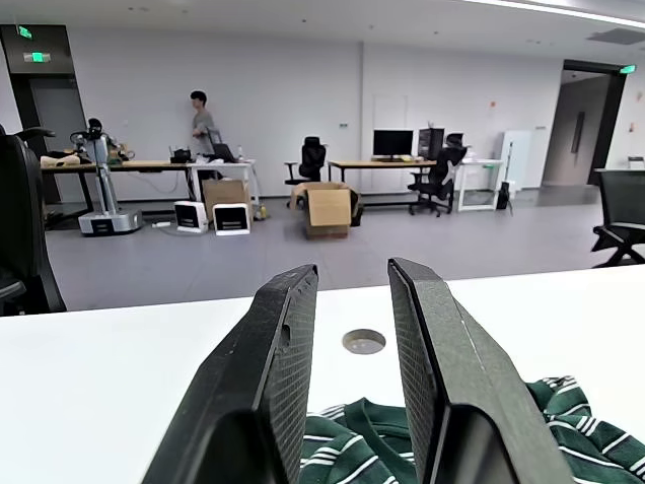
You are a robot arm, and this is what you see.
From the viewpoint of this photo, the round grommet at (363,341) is 38.4 centimeters away.
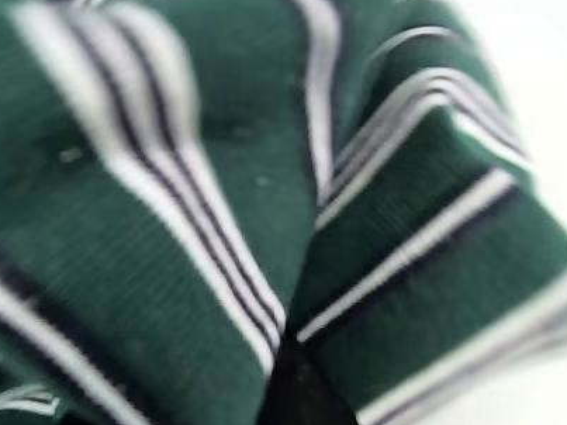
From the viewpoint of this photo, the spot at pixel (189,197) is 6.0 centimeters away.
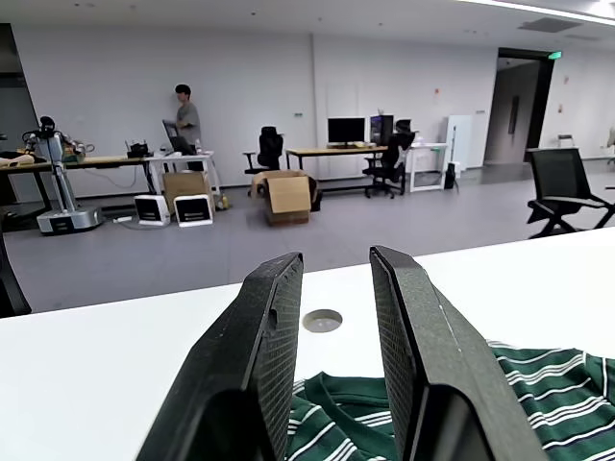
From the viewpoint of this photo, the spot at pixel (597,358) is 29.6 centimeters away.
